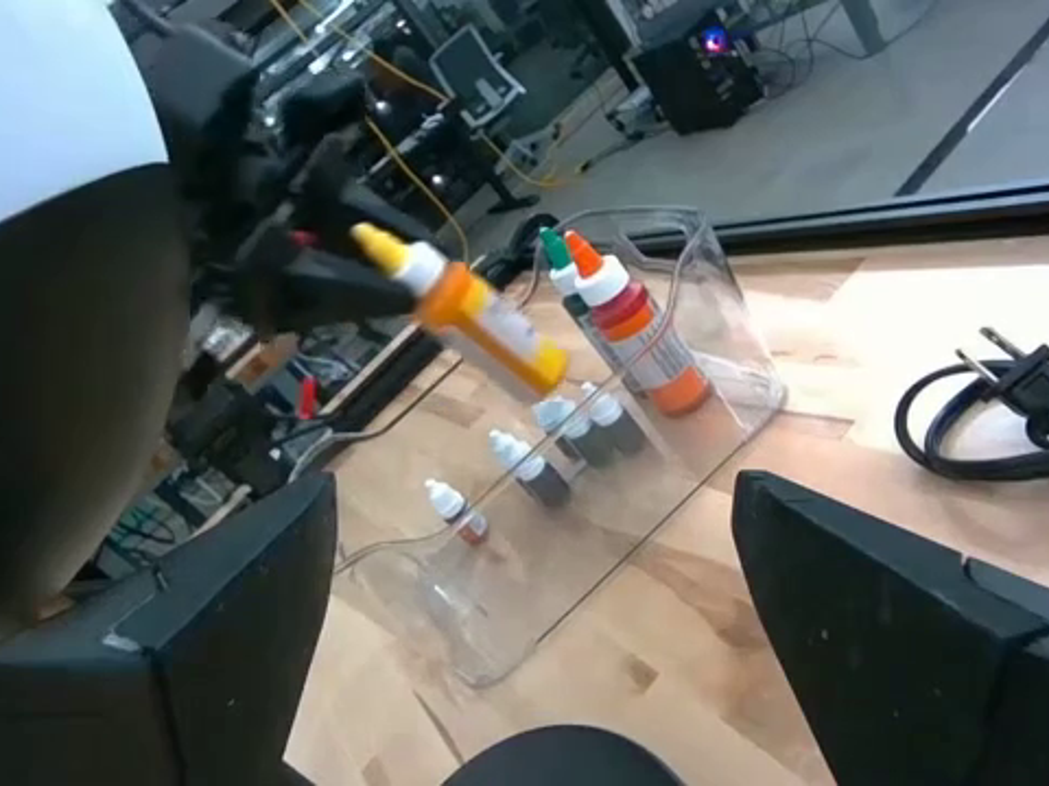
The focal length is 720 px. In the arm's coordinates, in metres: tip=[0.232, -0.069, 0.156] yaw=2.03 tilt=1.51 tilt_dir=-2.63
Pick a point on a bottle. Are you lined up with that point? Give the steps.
Bottle: at (466, 315)
Spot straight below the gripper: below the picture
Gap right in the picture ≈ -0.043 m
Gap up in the picture ≈ 0.218 m
Picture right, in the arm's axes = (cos(yaw), sin(yaw)) = (cos(2.03), sin(2.03)) = (-0.443, 0.896)
Picture up, in the arm's axes = (-sin(yaw), cos(yaw)) = (-0.896, -0.443)
Move = gap right × picture right + gap up × picture up = -0.043 × (-0.443, 0.896) + 0.218 × (-0.896, -0.443) = (-0.176, -0.135) m
Goal = tip + move = (0.232, -0.069) + (-0.176, -0.135) = (0.056, -0.204) m
Distance to move = √((-0.176)² + (-0.135)²) = 0.222 m
Lined up (within 0.02 m)? 0.222 ≥ 0.02, so no
